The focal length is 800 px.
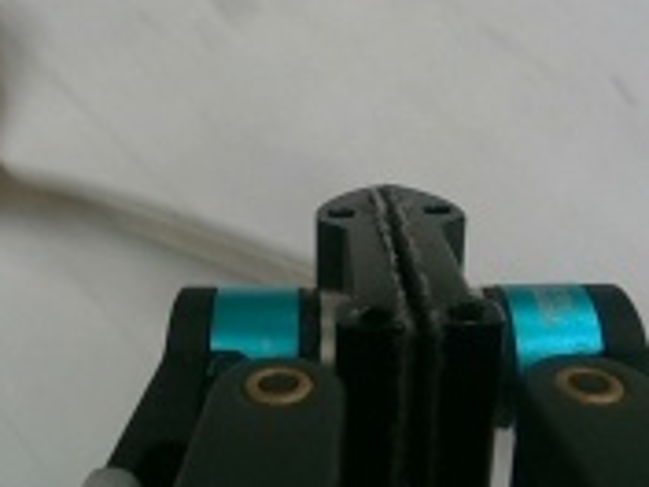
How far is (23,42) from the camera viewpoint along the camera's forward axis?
0.171 meters

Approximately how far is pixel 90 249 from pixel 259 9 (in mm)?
65

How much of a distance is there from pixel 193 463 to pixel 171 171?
9.7 cm

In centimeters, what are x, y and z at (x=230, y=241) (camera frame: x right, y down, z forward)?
(-1.7, 0.0, 14.3)

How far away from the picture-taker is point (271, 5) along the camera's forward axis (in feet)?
0.561

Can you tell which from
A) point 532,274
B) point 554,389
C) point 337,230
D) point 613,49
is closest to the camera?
point 554,389

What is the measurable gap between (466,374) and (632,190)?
80 millimetres

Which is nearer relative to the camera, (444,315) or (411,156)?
(444,315)

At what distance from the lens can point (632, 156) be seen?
0.480 ft

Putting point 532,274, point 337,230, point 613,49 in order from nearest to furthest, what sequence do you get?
point 337,230 < point 532,274 < point 613,49

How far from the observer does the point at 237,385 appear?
2.80 inches

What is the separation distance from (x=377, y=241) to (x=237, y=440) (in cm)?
3.4

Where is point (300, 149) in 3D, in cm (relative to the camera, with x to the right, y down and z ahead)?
(-0.5, -1.8, 15.2)

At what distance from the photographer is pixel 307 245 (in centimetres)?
13.9

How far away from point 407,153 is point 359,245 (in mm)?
63

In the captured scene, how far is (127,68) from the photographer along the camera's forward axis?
0.543 feet

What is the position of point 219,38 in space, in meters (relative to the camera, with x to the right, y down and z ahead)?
(-0.022, -0.043, 0.168)

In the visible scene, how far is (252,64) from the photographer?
0.536ft

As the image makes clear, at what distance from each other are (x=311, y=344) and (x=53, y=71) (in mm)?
110

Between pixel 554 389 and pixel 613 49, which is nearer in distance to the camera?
pixel 554 389

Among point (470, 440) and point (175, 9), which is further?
point (175, 9)

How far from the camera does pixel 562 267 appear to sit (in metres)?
0.136

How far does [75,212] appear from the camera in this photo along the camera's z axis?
14.9 cm
